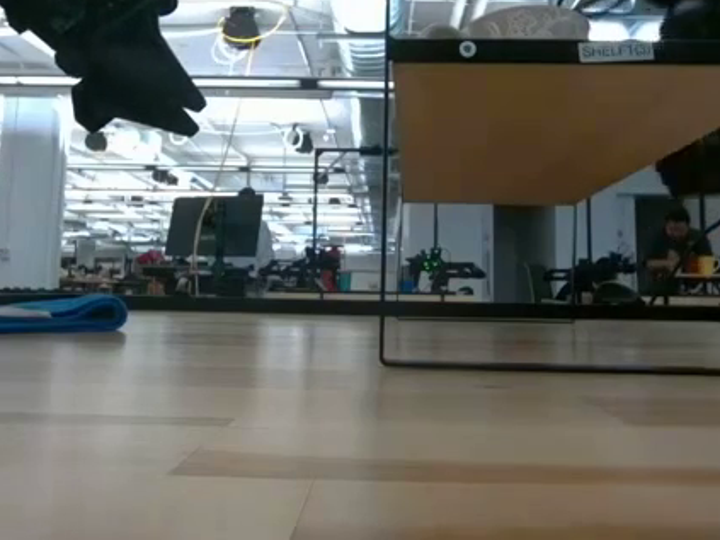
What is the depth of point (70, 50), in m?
0.39
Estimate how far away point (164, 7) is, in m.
0.45
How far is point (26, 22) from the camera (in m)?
0.38
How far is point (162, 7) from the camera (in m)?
0.45
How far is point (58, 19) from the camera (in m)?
0.37
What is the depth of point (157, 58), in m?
0.38
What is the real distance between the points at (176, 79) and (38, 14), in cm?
9.7
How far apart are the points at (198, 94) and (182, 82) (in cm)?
1.3
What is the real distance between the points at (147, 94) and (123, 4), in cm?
7.8
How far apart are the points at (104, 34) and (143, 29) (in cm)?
3.5
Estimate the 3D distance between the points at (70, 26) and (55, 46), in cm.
2.5
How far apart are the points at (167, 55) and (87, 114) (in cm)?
10.5
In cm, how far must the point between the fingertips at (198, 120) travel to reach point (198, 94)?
2.4
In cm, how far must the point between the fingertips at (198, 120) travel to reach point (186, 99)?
2.6
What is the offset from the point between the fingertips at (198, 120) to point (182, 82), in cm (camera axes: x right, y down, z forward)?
-0.3, -2.1, -2.5
